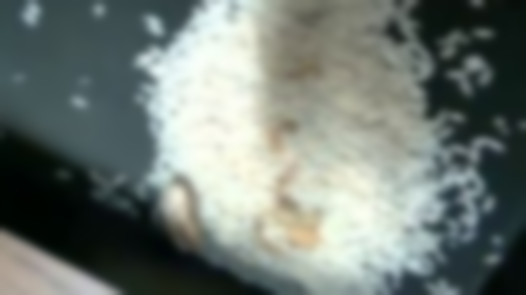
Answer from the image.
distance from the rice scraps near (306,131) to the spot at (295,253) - 0.049 m
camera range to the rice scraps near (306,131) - 0.205 m
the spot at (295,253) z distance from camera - 0.216 m
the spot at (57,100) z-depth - 0.209 m
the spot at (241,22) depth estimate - 0.202 m
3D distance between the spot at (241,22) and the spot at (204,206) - 0.072 m
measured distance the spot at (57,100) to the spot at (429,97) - 0.142 m
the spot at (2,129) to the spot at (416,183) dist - 0.163 m
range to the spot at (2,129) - 0.211 m
